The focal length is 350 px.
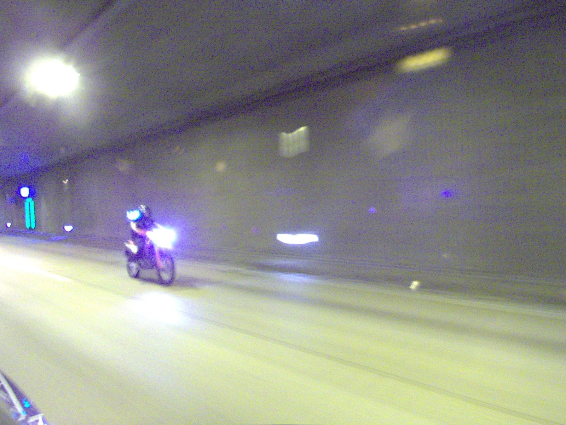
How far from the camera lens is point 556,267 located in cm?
636

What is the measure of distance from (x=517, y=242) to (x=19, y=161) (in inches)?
1069

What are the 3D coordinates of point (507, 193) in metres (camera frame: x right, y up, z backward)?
(4.38, 0.35, -6.85)

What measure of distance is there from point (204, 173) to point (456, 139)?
8.79 m

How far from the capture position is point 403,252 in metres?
8.31

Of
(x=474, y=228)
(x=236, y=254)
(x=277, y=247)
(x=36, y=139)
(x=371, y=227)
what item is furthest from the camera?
(x=36, y=139)

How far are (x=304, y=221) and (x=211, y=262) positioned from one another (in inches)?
135

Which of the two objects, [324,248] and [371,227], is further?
[324,248]

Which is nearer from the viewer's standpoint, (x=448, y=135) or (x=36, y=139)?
(x=448, y=135)

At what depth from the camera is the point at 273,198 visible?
10909 mm

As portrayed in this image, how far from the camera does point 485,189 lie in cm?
709

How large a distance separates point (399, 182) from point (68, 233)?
75.5ft

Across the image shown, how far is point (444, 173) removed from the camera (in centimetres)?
759

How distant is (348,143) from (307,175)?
1.52 m

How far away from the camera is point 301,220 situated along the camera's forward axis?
33.7 feet

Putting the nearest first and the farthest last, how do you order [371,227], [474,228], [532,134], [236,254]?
[532,134]
[474,228]
[371,227]
[236,254]

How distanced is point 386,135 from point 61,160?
70.3ft

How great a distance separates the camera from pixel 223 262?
36.7 ft

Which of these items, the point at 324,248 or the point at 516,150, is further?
the point at 324,248

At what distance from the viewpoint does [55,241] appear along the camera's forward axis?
23.7m

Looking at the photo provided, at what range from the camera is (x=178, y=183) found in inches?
570

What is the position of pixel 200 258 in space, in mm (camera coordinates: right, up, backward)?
(-2852, -1544, -12216)

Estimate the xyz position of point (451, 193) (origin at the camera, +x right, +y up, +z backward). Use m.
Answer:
(3.61, 0.40, -7.51)
